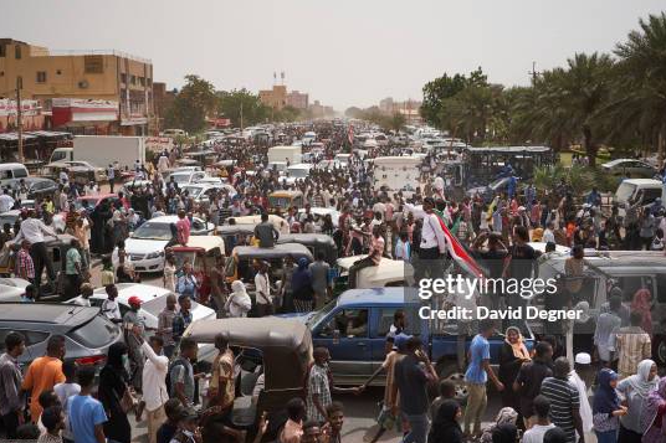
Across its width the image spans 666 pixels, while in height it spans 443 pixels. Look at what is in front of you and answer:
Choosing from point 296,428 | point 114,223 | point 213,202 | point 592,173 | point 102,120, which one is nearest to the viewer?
point 296,428

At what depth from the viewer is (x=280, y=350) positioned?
9.00 m

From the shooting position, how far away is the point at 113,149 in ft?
156

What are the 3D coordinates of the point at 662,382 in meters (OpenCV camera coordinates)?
(3.20, 1.57, 7.97)

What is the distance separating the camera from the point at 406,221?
64.7 ft

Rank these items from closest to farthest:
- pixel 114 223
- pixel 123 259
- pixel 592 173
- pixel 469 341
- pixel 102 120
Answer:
pixel 469 341 < pixel 123 259 < pixel 114 223 < pixel 592 173 < pixel 102 120

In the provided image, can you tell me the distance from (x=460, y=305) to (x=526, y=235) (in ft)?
5.48

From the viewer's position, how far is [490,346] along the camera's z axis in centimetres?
1040

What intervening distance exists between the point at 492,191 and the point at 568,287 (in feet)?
67.5

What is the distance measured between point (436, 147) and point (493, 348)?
47.3 metres

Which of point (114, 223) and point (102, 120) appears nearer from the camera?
point (114, 223)

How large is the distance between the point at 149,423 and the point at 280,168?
35066 mm

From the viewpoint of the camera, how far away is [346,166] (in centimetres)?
4362

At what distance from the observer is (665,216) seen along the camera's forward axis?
19.8 meters

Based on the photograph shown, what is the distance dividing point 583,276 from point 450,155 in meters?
39.9

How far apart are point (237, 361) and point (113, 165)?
3827 cm

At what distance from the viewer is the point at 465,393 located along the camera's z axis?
10012 millimetres

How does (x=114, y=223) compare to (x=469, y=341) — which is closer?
(x=469, y=341)

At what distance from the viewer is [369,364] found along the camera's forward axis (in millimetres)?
10818

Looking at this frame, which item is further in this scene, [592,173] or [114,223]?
[592,173]

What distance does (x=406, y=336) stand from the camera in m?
9.33

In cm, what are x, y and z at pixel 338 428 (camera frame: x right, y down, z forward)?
(5, 181, 720)

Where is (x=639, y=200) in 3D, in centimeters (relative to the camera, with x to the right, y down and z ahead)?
(956, -66, 2559)
